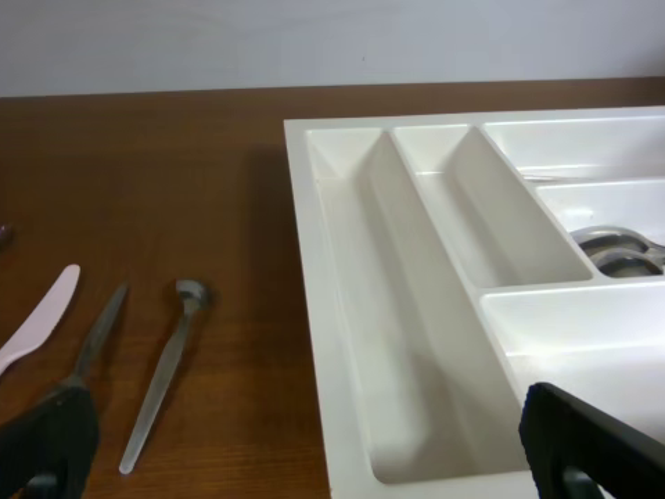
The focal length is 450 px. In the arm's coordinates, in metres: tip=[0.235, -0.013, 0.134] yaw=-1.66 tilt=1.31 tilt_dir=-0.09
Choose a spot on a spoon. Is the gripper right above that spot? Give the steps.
Spoon: at (596, 237)
Going straight down, the gripper lands: below the image
Error right in the image ≈ 0.223 m
Error up in the image ≈ 0.223 m
Image right, in the arm's axes = (cos(yaw), sin(yaw)) = (cos(-1.66), sin(-1.66)) = (-0.089, -0.996)
Image up, in the arm's axes = (-sin(yaw), cos(yaw)) = (0.996, -0.089)
Move = error right × image right + error up × image up = 0.223 × (-0.089, -0.996) + 0.223 × (0.996, -0.089) = (0.202, -0.242) m
Target = tip + move = (0.235, -0.013) + (0.202, -0.242) = (0.437, -0.255) m
Length of the move = √(0.202² + (-0.242)²) = 0.315 m
Lined up (within 0.02 m)? 0.315 ≥ 0.02, so no
